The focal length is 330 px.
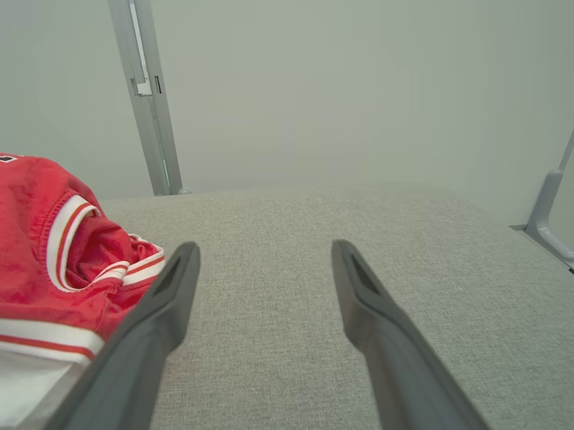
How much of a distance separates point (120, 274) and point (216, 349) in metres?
0.088

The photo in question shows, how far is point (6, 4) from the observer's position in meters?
0.481

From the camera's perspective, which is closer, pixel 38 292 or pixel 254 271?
pixel 38 292

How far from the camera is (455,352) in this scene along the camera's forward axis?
0.809ft

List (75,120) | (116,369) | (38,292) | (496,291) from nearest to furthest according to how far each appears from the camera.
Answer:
(116,369), (38,292), (496,291), (75,120)

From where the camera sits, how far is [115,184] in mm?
627

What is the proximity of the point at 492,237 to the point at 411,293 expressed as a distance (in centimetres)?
15.6

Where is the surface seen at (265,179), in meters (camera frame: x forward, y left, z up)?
(0.654, 0.044, 0.070)

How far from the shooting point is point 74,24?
0.506 meters

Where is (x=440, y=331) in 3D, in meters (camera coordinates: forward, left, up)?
(0.263, -0.117, -0.089)

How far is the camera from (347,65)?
1.904 ft

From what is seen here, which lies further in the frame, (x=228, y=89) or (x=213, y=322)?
(x=228, y=89)

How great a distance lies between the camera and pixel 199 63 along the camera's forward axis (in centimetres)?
55.0

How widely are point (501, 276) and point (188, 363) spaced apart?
29.1 cm

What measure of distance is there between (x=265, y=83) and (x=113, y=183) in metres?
0.350

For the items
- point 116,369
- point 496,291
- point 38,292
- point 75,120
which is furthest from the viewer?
point 75,120

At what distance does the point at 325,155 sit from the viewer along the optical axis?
2.113ft

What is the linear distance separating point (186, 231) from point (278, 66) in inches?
13.66

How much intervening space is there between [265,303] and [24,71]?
1.962ft

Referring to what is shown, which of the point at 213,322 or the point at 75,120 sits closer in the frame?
the point at 213,322

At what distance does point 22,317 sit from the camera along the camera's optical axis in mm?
156

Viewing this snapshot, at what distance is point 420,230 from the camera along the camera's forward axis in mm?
392

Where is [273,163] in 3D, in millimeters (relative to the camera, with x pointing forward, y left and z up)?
(638, 26, 99)
